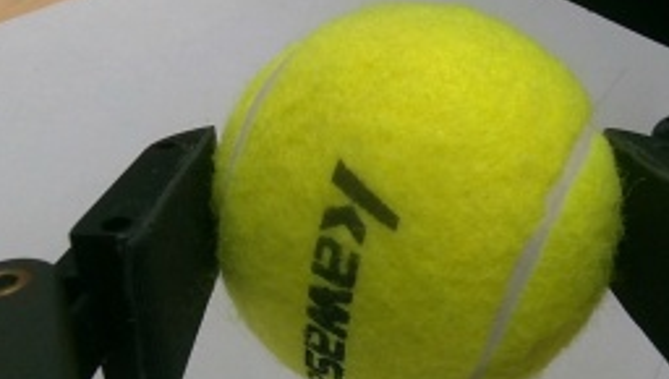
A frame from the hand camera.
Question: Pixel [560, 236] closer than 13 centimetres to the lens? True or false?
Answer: true

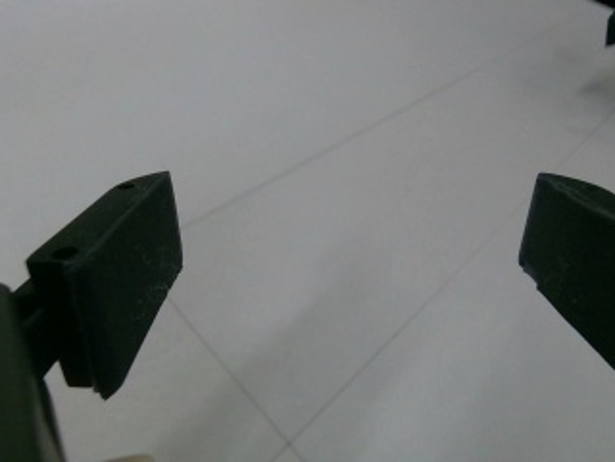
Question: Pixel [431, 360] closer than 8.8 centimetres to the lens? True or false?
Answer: false

